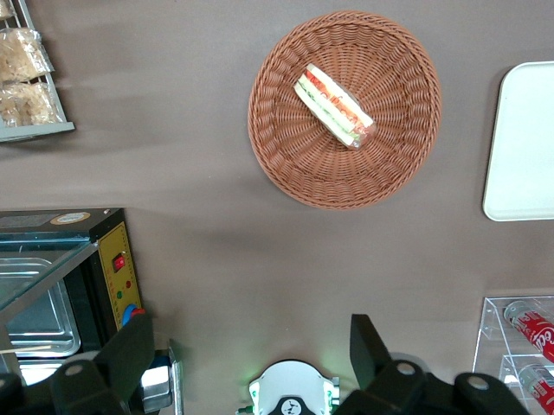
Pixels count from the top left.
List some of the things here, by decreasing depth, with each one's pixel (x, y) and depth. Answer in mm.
metal baking tray: [49, 321], 595 mm
white rectangular tray: [519, 186], 592 mm
red soda bottle: [539, 331], 577 mm
round wicker basket: [392, 76], 529 mm
packaged bread: [21, 104], 527 mm
gray metal rack: [21, 18], 518 mm
packaged bread: [23, 57], 510 mm
packaged bread: [331, 103], 476 mm

